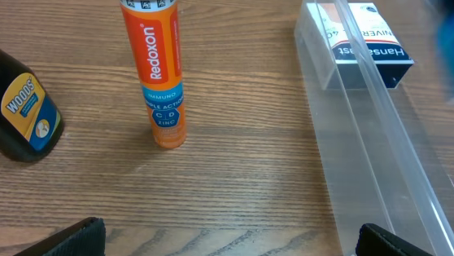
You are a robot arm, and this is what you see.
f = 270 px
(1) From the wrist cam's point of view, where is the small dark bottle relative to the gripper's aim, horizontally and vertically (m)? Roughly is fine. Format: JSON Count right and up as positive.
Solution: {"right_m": -0.14, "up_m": 0.01}
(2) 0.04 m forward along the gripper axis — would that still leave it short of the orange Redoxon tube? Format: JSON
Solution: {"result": true}
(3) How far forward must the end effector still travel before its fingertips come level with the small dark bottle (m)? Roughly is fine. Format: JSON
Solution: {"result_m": 0.09}
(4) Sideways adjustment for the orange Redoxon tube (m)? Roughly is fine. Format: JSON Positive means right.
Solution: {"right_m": -0.04}
